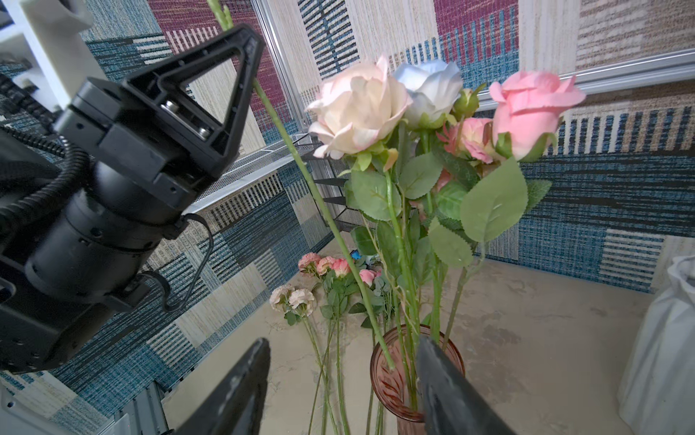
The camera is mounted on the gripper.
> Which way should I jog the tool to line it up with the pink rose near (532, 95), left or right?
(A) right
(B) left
(A) right
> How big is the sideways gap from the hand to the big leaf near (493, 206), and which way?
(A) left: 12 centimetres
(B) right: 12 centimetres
(B) right: 12 centimetres
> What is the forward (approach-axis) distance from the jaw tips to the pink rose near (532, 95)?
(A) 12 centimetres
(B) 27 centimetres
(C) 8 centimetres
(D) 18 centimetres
(A) 12 centimetres
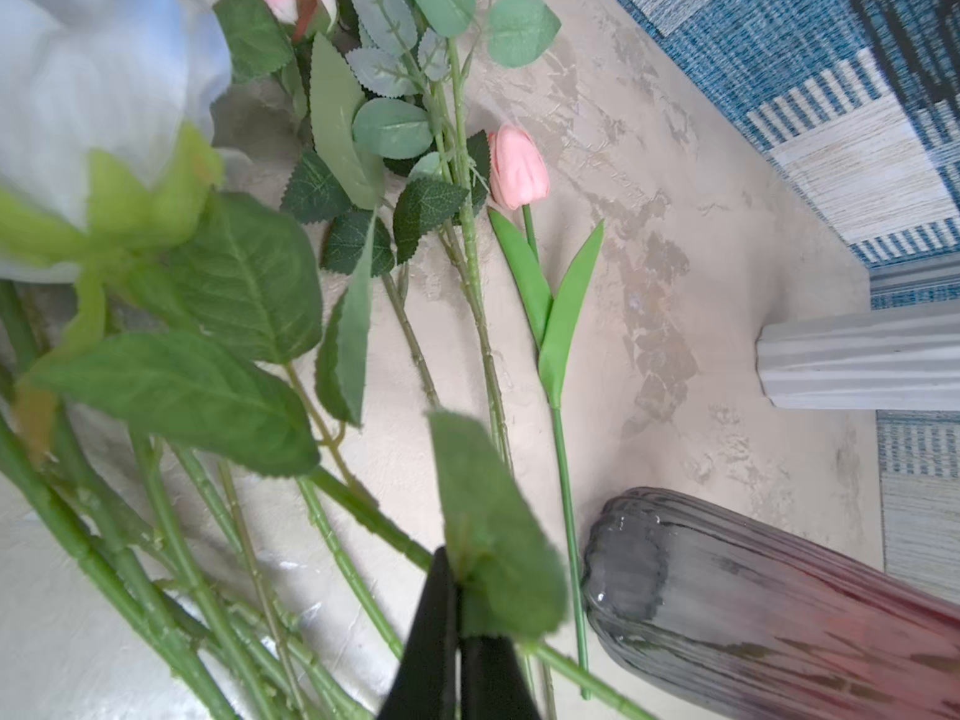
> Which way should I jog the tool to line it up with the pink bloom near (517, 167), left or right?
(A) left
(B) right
(B) right
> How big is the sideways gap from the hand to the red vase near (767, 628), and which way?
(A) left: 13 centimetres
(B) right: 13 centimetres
(B) right: 13 centimetres
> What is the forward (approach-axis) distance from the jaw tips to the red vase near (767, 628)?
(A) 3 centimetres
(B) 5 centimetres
(B) 5 centimetres
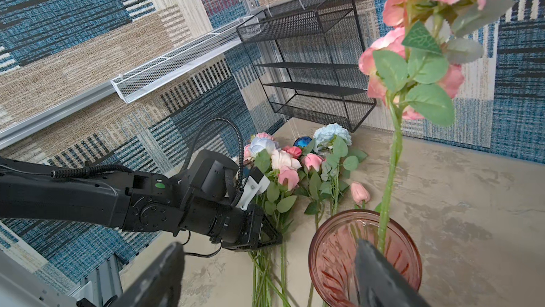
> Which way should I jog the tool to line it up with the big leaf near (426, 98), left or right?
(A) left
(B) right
(B) right
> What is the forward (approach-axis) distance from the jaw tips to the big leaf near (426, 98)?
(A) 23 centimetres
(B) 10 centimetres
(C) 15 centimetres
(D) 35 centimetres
(B) 10 centimetres
